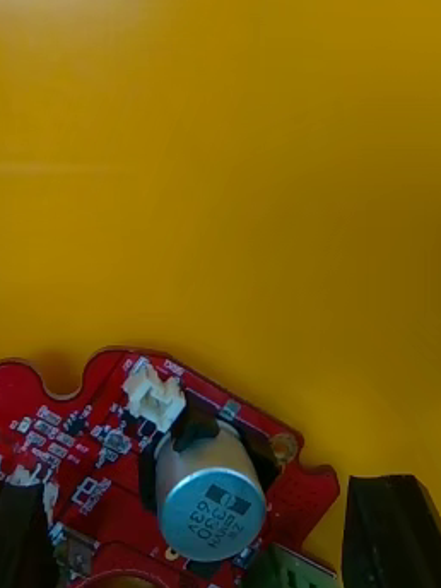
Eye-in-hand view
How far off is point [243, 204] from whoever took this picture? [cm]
about 11.1 cm
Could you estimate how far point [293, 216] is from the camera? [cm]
about 11.2 cm
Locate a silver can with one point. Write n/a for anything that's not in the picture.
[209, 501]
